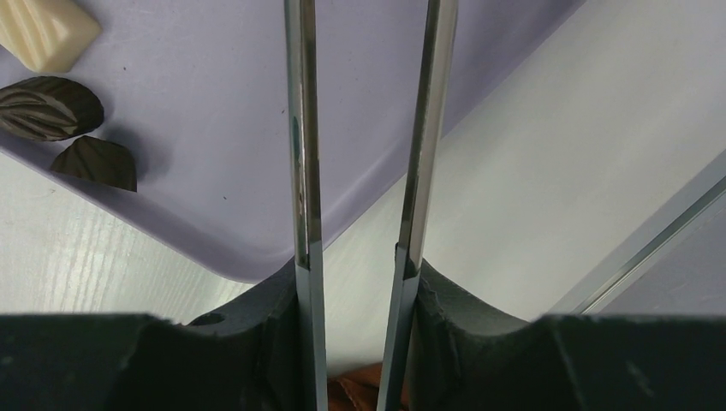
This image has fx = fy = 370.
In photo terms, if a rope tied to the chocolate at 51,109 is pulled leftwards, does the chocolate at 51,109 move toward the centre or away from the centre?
Away from the centre.
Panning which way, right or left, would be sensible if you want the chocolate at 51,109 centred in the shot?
Left.
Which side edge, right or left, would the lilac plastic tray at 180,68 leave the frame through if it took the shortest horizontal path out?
Left.
